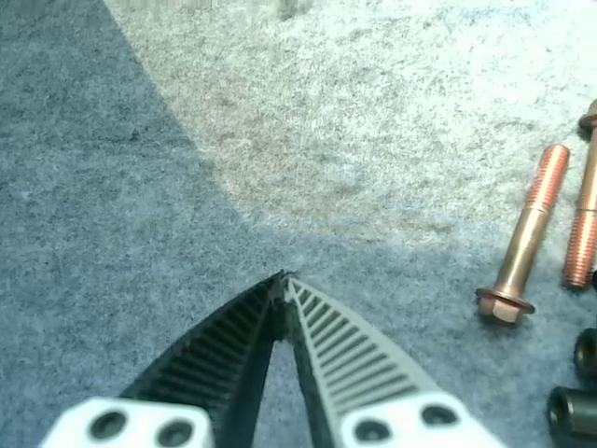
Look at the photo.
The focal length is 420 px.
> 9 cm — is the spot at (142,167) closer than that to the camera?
No.
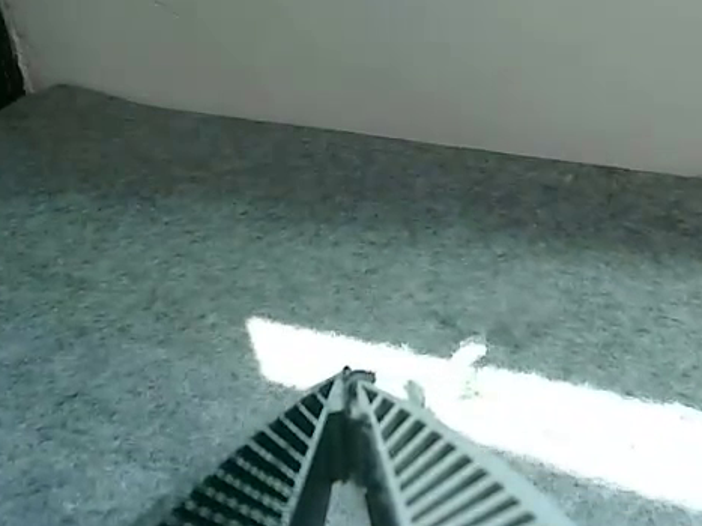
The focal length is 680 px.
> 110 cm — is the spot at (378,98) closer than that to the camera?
Yes.
